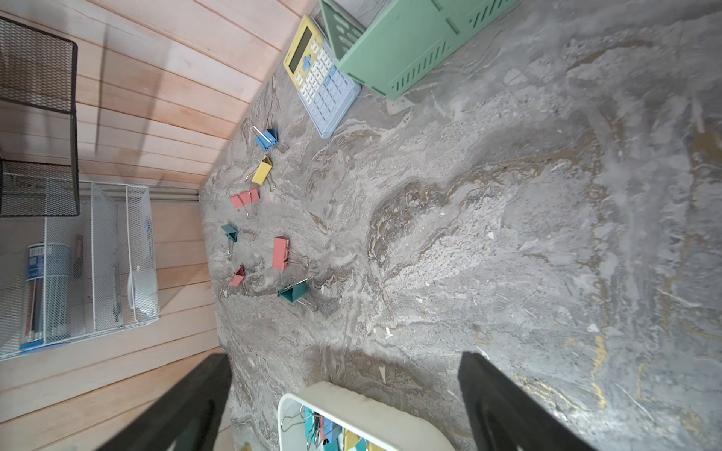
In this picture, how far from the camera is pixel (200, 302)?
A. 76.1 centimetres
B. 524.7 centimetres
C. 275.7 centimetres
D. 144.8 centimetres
A.
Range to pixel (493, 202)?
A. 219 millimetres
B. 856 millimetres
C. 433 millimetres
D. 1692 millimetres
A.
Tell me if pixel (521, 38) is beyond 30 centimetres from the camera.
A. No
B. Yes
A.
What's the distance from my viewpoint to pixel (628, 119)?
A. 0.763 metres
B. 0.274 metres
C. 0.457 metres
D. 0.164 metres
D.
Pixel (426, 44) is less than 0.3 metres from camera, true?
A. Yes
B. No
A.
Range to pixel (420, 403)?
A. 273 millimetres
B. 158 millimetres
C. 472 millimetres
A.
